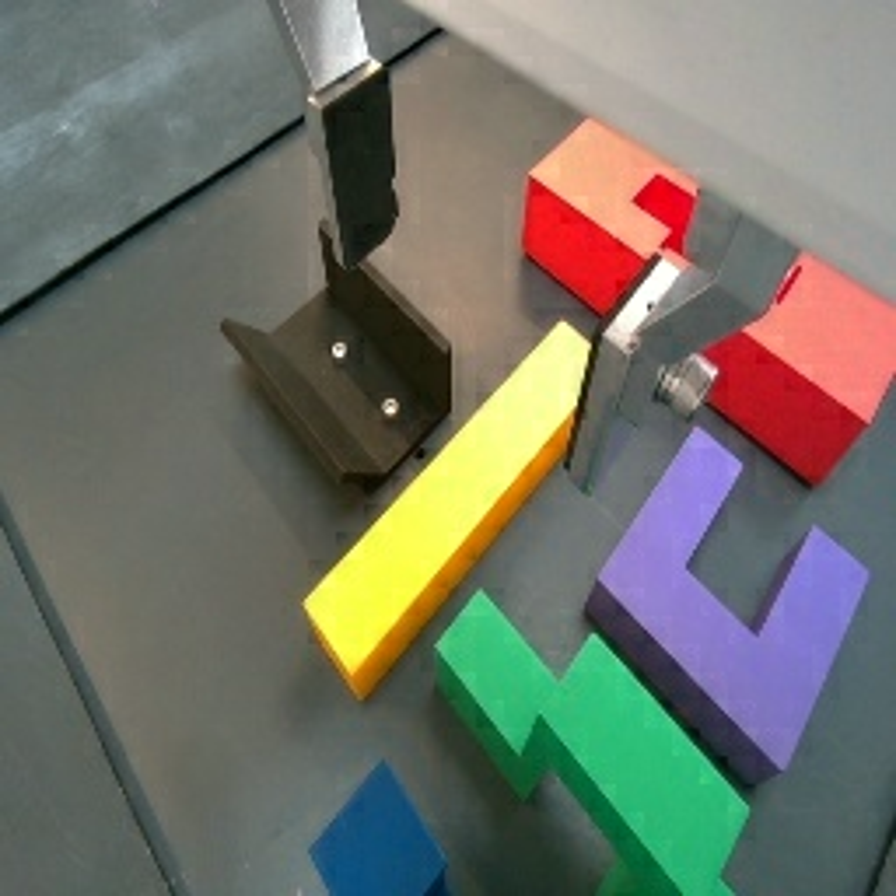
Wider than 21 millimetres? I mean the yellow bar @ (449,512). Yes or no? yes
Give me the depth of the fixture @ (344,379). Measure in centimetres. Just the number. 35.6
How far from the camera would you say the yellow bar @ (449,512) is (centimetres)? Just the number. 28.1
